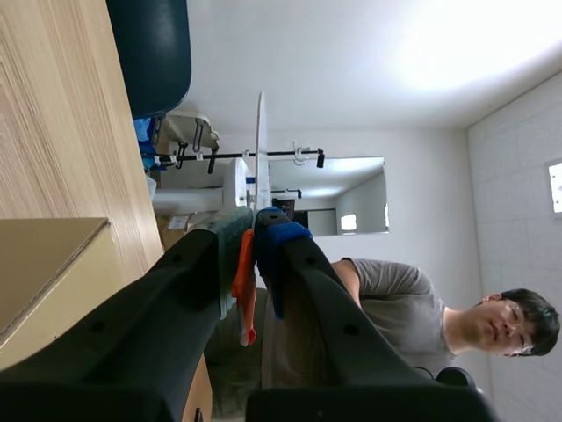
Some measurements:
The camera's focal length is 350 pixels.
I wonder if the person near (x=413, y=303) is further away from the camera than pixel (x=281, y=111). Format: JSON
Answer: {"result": false}
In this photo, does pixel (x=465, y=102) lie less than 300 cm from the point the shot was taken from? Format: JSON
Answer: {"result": true}
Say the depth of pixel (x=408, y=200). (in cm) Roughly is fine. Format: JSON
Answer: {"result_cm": 248}
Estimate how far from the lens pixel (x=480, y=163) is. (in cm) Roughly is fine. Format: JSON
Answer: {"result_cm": 236}
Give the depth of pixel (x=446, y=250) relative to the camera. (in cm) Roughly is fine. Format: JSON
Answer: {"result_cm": 245}
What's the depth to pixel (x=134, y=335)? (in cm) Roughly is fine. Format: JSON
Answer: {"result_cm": 6}
